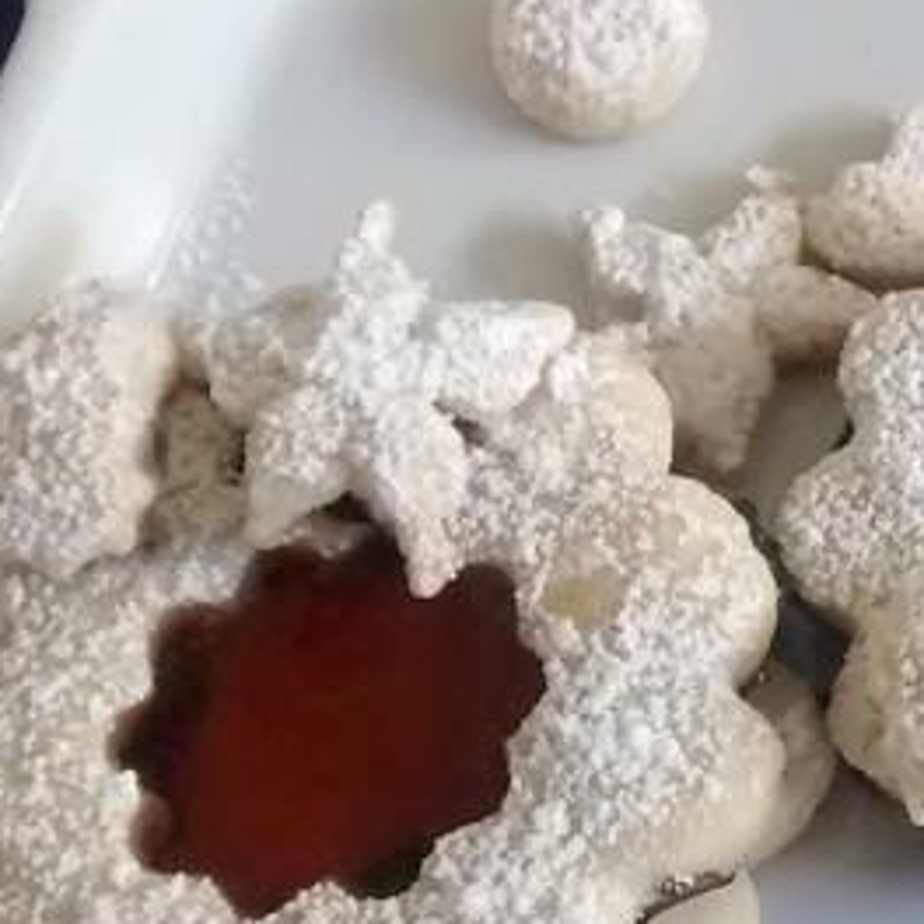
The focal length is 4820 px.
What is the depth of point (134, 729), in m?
0.407
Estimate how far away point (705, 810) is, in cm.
39.5
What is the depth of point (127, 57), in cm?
44.3
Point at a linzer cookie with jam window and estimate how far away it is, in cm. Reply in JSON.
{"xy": [334, 708], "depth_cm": 40.6}
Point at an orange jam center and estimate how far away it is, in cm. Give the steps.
Location: (327, 726)
Edges: (138, 831), (516, 631)
Span in the image = sqrt((516 - 138)^2 + (831 - 631)^2) = 428 px
True span ≈ 3.6 cm
Distance from the camera = focal length * true span / span in the image = 4820 * 3.6 / 428 = 40.5 cm
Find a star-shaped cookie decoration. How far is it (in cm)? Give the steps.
Location: (372, 397)
Edges: (246, 453), (565, 309)
Span in the image = sqrt((565 - 246)^2 + (453 - 309)^2) = 350 px
True span ≈ 3.0 cm
Distance from the camera = focal length * true span / span in the image = 4820 * 3.0 / 350 = 41.3 cm
